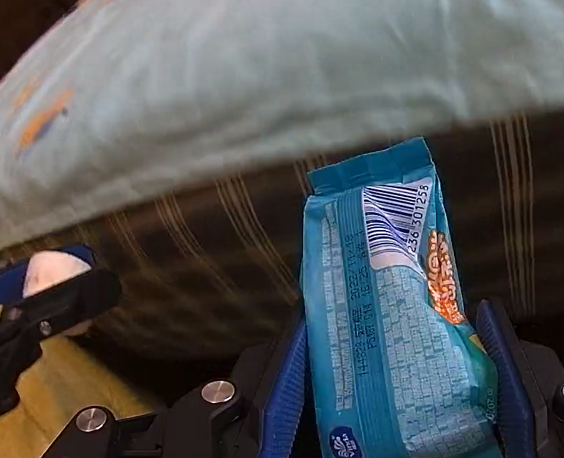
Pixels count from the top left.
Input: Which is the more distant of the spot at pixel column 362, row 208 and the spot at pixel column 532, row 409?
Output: The spot at pixel column 362, row 208, I'd say.
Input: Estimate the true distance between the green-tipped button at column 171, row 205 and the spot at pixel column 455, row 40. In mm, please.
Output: I can't answer that: there isn't a green-tipped button in the photo.
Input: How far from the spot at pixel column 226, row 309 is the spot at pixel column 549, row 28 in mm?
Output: They're about 230 mm apart.
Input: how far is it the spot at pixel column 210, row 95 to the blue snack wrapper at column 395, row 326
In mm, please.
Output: The distance is about 136 mm.
